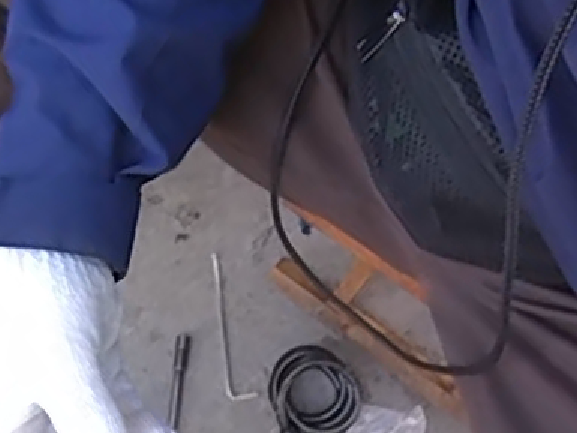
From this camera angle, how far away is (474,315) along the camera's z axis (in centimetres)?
51.0

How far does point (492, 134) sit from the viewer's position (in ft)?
1.388

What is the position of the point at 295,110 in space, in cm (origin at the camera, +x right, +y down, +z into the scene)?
(0.4, -6.7, 53.3)

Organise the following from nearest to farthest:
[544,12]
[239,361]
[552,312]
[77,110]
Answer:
[544,12], [77,110], [552,312], [239,361]

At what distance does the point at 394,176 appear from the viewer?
18.41 inches

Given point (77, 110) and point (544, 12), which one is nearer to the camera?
point (544, 12)

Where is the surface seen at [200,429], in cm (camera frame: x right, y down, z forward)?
(-9.3, 22.4, 86.9)

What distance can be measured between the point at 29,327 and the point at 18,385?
0.029 m

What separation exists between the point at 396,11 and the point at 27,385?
0.870ft

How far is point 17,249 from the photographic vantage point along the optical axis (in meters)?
0.377

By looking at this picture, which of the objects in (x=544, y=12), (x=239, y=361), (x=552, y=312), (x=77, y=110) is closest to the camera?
(x=544, y=12)

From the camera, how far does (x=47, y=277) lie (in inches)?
14.84

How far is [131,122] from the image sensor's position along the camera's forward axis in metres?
0.409

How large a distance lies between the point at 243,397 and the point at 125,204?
50.7 centimetres

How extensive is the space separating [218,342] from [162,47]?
52.8 centimetres

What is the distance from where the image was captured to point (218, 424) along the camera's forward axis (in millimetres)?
873

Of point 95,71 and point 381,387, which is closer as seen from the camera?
point 95,71

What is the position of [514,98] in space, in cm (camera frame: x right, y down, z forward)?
(10.4, -5.5, 40.6)

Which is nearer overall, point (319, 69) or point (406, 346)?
point (319, 69)

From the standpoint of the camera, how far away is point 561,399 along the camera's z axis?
1.553 ft

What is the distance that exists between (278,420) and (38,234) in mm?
515

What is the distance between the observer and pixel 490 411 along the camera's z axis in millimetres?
491

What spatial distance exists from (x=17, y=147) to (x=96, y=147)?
0.039 meters
